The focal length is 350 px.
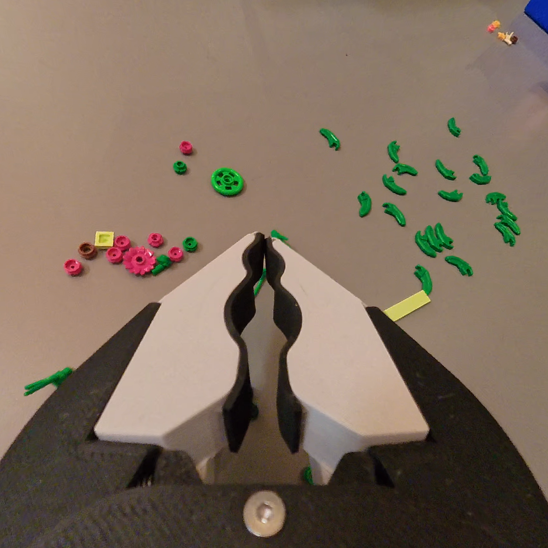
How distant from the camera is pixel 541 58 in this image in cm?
39.1

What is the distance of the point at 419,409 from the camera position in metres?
0.07

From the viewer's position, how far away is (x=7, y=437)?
5.15 inches

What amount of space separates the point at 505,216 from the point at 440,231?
6.5 centimetres

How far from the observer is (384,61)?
1.008 feet

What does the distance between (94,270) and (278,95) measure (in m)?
0.18

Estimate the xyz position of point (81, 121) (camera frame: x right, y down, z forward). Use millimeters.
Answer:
(-110, -87, 199)

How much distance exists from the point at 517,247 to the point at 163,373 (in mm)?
266

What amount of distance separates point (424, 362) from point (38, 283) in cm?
16.1

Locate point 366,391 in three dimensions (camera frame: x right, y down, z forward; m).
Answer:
(0.019, 0.024, 0.073)

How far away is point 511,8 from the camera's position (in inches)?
16.90

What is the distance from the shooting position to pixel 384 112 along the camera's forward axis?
0.28 metres

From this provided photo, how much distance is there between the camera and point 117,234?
177 mm

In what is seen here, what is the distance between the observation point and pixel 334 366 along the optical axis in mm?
78

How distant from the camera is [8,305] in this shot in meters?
0.15

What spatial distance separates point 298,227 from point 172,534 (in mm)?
175

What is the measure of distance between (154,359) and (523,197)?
12.14 inches

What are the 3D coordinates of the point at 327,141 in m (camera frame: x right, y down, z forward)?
(0.037, -0.092, 0.246)

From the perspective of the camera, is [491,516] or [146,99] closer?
[491,516]
